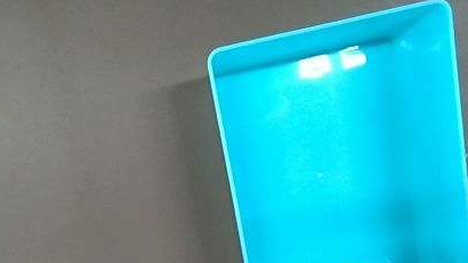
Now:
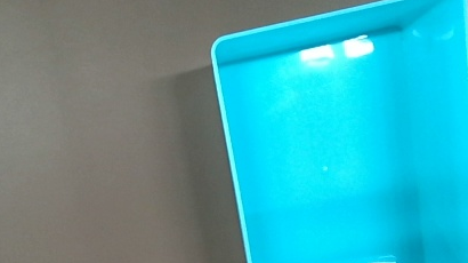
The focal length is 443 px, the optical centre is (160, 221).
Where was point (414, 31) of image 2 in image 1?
[403, 42]
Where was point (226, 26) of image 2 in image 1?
[223, 38]
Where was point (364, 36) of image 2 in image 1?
[355, 47]
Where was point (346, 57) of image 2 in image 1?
[341, 67]
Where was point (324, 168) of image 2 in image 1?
[319, 174]
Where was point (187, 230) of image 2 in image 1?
[186, 235]
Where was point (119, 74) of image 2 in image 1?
[120, 85]
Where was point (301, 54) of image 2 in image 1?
[296, 64]
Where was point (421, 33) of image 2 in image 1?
[410, 45]
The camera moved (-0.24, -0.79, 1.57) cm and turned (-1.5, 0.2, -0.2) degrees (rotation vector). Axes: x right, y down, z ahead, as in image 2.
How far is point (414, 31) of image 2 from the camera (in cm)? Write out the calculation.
Same point in image 1: (403, 42)
Lens distortion: small
Corrected for the turn = (403, 42) rotated by (1.5, -0.2, 0.2) degrees = (404, 30)
Parallax in x = 404 - 414 = -10 px
Pixels from centre = 404 - 160 = 244 px
Depth = (focal length * move right - pixels from centre * move ahead) / parallax = (443 * (-0.24) - 244 * 1.57) / (-10) = (-106.32 - 383.08) / (-10) = -489.4 / (-10) = 48.9 cm
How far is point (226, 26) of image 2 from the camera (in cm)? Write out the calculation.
Same point in image 1: (223, 38)
Lens distortion: small
Corrected for the turn = (223, 38) rotated by (1.5, -0.2, 0.2) degrees = (223, 25)
Parallax in x = 223 - 226 = -3 px, too small to triangulate
Depth by eye: about 51.0 cm
